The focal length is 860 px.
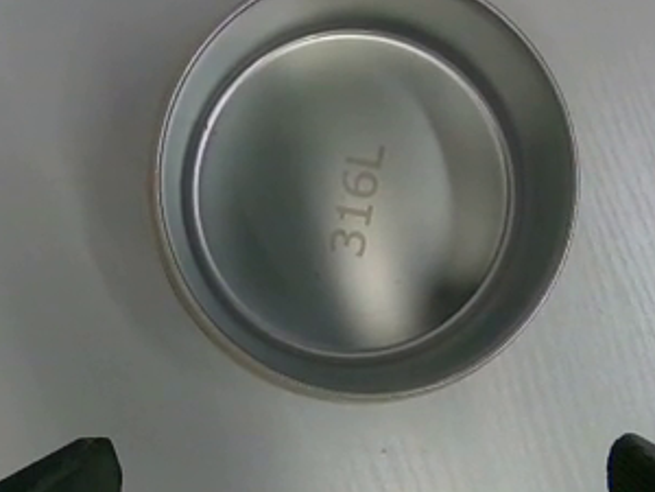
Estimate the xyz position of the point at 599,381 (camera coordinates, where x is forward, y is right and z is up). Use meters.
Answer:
(0.275, 0.089, -0.044)

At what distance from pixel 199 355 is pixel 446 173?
0.313ft

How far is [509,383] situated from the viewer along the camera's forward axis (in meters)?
0.274

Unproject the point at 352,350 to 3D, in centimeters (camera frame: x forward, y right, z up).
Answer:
(26.5, 0.8, -3.3)

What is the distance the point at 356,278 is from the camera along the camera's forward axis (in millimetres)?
266

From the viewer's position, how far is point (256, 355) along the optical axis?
23.3 centimetres

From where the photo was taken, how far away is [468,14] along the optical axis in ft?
0.753

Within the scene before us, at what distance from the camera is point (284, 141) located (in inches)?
10.36

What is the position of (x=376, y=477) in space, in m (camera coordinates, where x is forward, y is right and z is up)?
(0.272, 0.016, -0.075)

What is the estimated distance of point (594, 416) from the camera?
0.275 meters

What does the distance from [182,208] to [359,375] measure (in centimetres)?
7.0

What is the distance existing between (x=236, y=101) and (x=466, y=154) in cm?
7.1

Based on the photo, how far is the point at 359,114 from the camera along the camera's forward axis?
0.264m

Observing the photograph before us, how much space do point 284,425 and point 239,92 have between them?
10.3cm

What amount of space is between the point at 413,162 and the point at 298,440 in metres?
0.095

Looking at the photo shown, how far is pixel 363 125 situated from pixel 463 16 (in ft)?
0.158

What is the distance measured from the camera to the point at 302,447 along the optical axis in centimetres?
27.0

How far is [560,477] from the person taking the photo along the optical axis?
0.275 metres
